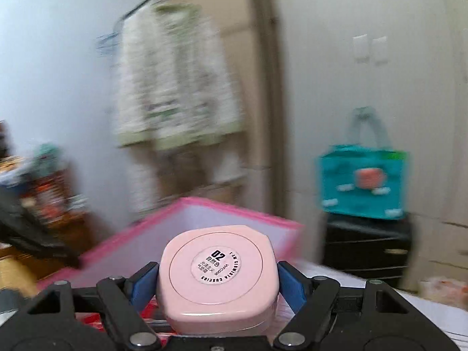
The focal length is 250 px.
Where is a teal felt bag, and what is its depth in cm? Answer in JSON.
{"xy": [363, 181], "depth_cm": 66.3}
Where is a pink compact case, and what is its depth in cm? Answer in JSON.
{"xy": [217, 275], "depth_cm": 12.3}
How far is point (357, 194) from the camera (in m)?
0.720
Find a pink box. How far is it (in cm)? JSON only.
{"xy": [123, 253], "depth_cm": 35.1}
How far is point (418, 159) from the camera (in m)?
0.670
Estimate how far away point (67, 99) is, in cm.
112.5
